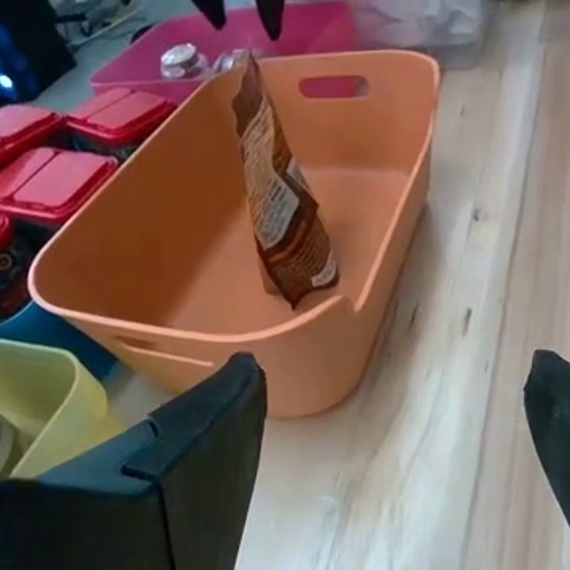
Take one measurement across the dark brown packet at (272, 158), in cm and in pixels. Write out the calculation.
Actual span ≈ 12.7 cm
Edges: (248, 55), (306, 295)
Span in the image = √((306 - 248)² + (295 - 55)²) = 247 px
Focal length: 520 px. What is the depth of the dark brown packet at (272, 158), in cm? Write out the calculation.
Depth = focal length × actual span / span in the image = 520 × 12.7 / 247 = 26.7 cm
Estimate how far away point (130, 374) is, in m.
0.29
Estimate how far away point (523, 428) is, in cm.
22.5
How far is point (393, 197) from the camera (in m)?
0.34
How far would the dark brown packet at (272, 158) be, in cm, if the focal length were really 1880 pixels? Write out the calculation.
Depth = focal length × actual span / span in the image = 1880 × 12.7 / 247 = 96.7 cm
